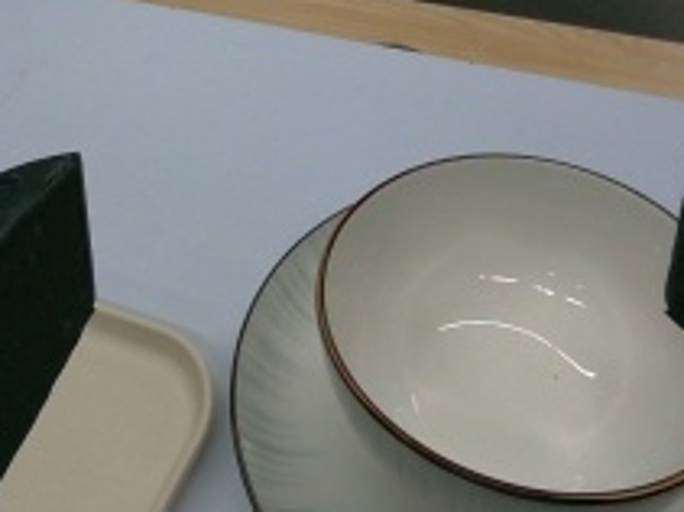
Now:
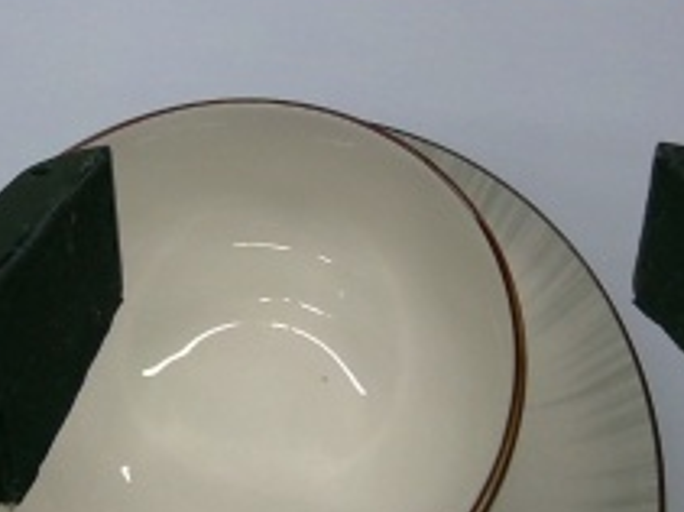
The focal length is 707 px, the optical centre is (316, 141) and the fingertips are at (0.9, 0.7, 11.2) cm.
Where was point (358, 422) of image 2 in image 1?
[587, 410]
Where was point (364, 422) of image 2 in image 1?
[592, 411]
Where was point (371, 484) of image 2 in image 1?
[600, 454]
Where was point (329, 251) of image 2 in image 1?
[566, 279]
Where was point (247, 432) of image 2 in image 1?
[497, 404]
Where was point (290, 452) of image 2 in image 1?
[531, 423]
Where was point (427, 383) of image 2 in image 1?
[648, 386]
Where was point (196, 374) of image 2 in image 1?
[455, 356]
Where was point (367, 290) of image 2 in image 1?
[596, 313]
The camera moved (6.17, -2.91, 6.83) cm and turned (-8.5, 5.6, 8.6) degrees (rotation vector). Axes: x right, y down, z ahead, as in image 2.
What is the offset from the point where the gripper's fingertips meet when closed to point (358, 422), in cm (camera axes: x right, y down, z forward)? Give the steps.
Match in image 1: (587, 410)
Lens distortion: small
Without the rotation = (587, 410) rotated by (8.5, -5.6, -8.6) degrees = (528, 254)
Shift in x = 528 - 358 = 170 px
Pixels from centre = 528 - 316 = 212 px
Depth = (focal length · move right - pixels from centre · move ahead) / shift = (707 · 6.17 - 212 · 6.83) / 170 = (4362.19 - 1447.96) / 170 = 2914.23 / 170 = 17.1 cm
Right of the camera = (x - centre x) · depth / focal length = (358 - 316) · 17.1 / 707 = 1.0 cm
Down from the camera = (y - centre y) · depth / focal length = (422 - 141) · 17.1 / 707 = 6.8 cm
Offset = (right, down, depth) - fingertips = (1.0, 6.8, 17.1) - (0.9, 0.7, 11.2) = (0.1, 6.1, 5.9) cm
Between the fingers? no
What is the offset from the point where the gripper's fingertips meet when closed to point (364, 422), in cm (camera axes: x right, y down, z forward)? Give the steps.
Match in image 1: (592, 411)
Lens distortion: small
Without the rotation = (592, 411) rotated by (8.5, -5.6, -8.6) degrees = (533, 254)
Shift in x = 533 - 364 = 169 px
Pixels from centre = 533 - 316 = 217 px
Depth = (focal length · move right - pixels from centre · move ahead) / shift = (707 · 6.17 - 217 · 6.83) / 169 = (4362.19 - 1482.11) / 169 = 2880.08 / 169 = 17.0 cm
Right of the camera = (x - centre x) · depth / focal length = (364 - 316) · 17.0 / 707 = 1.2 cm
Down from the camera = (y - centre y) · depth / focal length = (422 - 141) · 17.0 / 707 = 6.8 cm
Offset = (right, down, depth) - fingertips = (1.2, 6.8, 17.0) - (0.9, 0.7, 11.2) = (0.3, 6.1, 5.8) cm
Between the fingers? no
